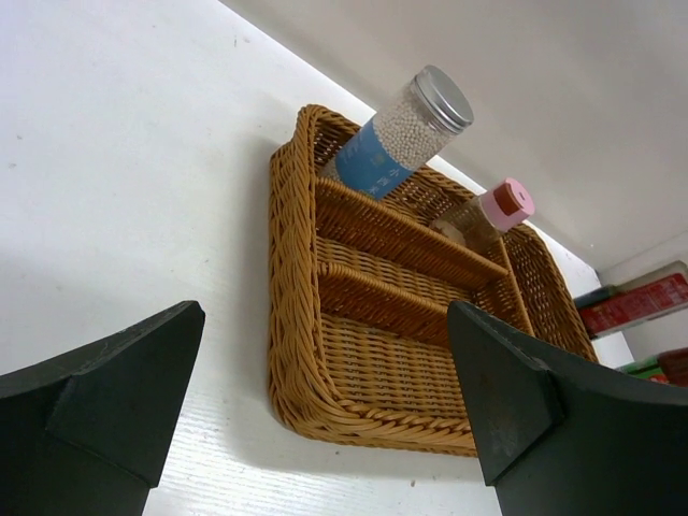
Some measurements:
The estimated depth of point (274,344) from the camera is 28.6 cm.
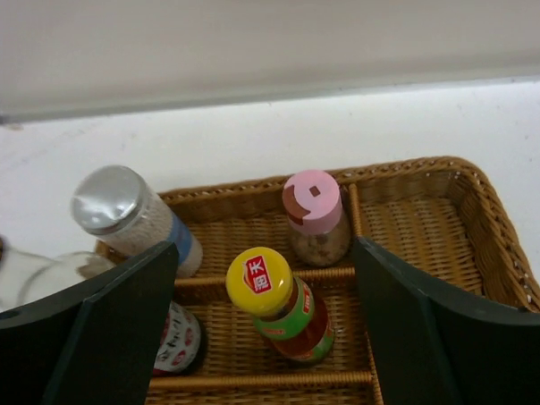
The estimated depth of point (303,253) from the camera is 33.9 cm.
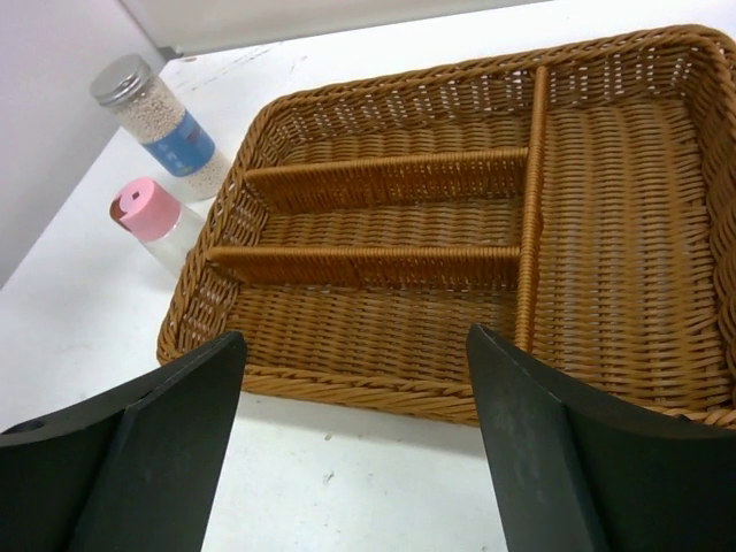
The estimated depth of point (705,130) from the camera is 31.3 cm.
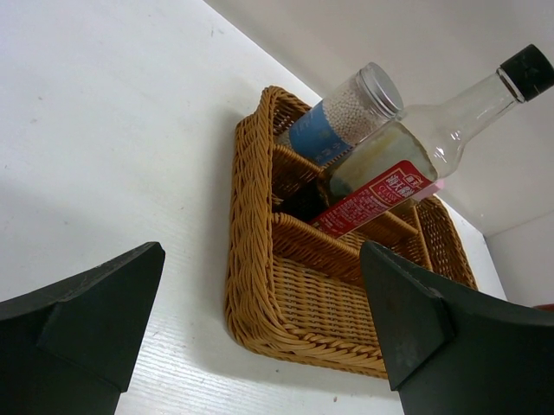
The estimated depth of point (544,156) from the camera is 69.9 cm.
